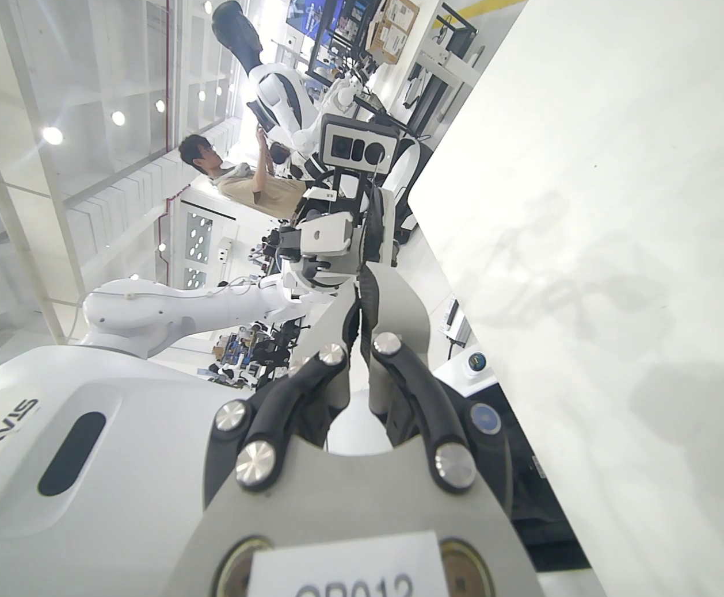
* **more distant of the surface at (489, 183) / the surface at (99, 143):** the surface at (99, 143)
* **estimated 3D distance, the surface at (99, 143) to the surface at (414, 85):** 446 centimetres
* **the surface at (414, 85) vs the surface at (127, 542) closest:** the surface at (127, 542)
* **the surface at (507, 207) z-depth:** 31 centimetres
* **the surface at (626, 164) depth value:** 21 centimetres
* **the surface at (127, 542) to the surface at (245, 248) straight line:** 578 centimetres
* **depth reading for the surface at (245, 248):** 543 centimetres
